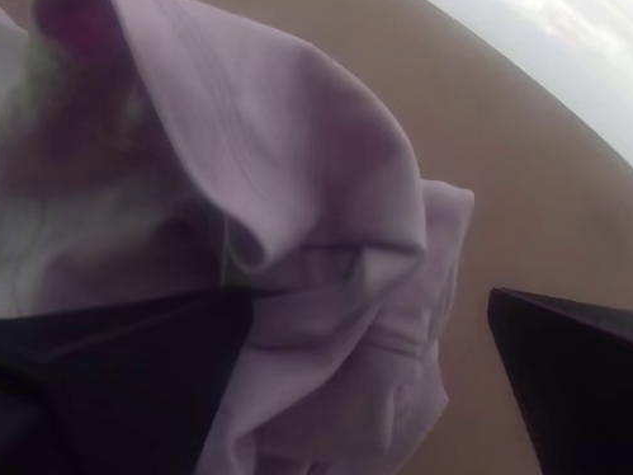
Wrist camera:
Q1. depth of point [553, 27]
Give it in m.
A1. Roughly 0.285 meters.

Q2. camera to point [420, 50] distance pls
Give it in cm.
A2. About 19.2 centimeters.

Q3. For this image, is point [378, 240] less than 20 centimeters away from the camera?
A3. Yes.

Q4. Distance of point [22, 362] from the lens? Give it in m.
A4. 0.048 meters.

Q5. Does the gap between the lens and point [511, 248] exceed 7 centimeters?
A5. Yes.

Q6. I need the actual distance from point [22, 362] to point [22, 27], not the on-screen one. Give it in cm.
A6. The distance is about 24.1 centimeters.

